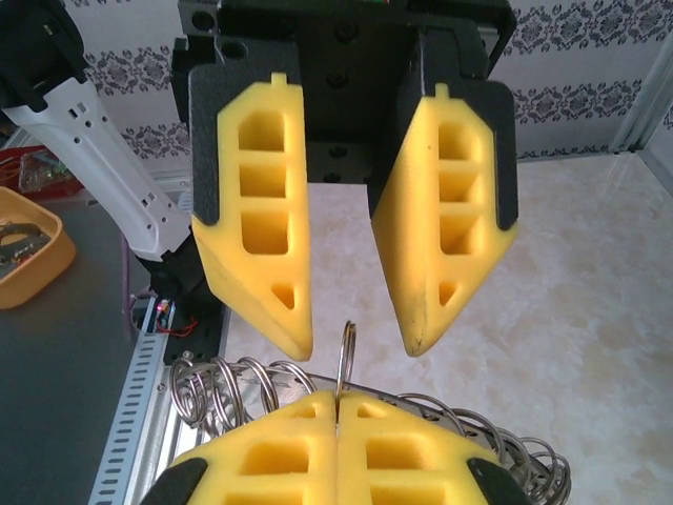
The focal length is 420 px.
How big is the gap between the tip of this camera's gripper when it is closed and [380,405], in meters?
0.015

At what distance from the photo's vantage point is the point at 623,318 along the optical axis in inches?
21.16

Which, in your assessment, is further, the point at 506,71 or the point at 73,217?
the point at 73,217

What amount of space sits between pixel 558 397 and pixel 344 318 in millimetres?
279

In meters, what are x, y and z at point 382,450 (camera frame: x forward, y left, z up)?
(0.071, -0.008, -0.034)

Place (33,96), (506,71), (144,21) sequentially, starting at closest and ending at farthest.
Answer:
(33,96) → (144,21) → (506,71)

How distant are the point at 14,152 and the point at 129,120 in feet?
0.988

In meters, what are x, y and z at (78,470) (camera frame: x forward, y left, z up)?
(0.474, 0.300, -0.248)

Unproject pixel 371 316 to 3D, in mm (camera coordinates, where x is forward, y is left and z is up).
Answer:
(573, -48, -82)

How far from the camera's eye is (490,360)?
518mm

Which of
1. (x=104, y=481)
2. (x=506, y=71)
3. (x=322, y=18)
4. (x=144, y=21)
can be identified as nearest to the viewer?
(x=322, y=18)

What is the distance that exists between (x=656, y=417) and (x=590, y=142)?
549 mm

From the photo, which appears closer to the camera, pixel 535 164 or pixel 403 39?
pixel 403 39

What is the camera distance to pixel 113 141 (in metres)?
0.399

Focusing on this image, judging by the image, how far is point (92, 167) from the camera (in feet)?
1.283

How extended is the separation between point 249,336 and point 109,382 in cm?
19.1

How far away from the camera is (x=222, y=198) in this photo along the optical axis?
0.093m

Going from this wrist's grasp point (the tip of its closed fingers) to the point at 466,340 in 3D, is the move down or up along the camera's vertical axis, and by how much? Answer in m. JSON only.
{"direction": "down", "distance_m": 0.073}

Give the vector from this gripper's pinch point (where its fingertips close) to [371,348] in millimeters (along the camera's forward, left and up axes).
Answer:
(448, -45, -85)

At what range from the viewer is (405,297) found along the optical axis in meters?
0.114

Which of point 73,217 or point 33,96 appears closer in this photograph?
point 33,96

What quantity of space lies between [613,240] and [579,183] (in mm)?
130

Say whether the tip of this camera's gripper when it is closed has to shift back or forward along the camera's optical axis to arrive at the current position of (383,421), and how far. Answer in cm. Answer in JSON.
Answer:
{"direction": "back", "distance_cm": 1.8}

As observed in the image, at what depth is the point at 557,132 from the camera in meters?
0.784

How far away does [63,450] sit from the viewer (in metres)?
0.490

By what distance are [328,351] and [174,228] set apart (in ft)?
0.808

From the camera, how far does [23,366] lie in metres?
0.565
